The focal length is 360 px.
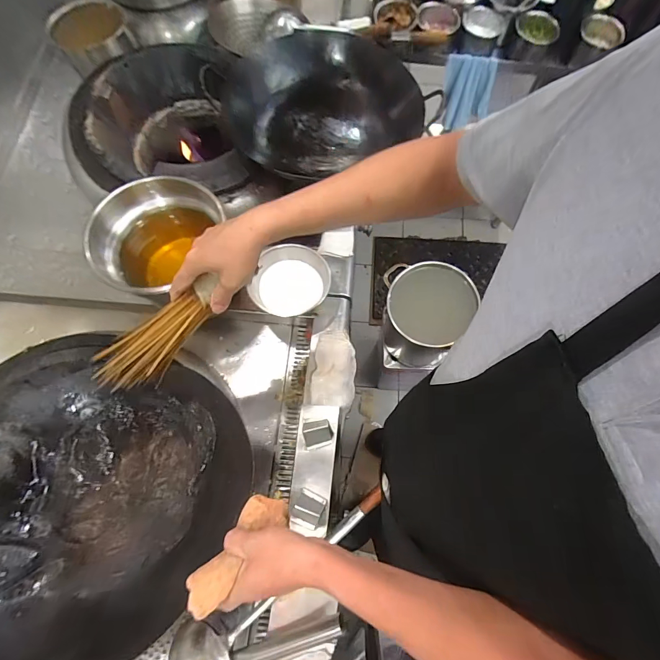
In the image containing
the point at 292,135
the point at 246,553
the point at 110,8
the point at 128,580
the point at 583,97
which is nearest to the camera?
the point at 583,97

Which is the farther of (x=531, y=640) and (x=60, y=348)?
(x=60, y=348)

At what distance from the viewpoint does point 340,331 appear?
2.629 ft

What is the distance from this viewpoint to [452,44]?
3.453 ft

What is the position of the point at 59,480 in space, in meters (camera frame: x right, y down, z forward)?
(-0.435, 0.249, 0.606)

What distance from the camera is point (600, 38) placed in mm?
989

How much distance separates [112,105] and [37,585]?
0.968 metres

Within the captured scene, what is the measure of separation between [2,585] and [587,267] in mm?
754

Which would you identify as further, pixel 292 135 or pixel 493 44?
pixel 493 44

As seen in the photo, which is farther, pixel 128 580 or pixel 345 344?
pixel 345 344

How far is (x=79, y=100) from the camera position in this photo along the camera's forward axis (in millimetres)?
888

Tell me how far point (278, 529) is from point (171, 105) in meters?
1.114

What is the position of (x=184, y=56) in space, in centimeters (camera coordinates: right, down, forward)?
(-34.8, -66.7, 97.6)

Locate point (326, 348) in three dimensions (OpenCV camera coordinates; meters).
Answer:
(-0.001, 0.043, 0.773)

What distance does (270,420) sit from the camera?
30.86 inches

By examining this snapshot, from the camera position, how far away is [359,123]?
0.877 metres

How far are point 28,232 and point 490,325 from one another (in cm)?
109.4

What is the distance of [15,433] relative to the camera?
0.604 m

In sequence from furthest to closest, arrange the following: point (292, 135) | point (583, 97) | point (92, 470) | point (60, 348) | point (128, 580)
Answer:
1. point (292, 135)
2. point (60, 348)
3. point (92, 470)
4. point (128, 580)
5. point (583, 97)

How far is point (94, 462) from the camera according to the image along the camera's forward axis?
0.627 metres

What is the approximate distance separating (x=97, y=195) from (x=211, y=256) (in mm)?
624

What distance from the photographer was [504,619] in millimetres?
281

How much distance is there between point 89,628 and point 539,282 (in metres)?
0.625
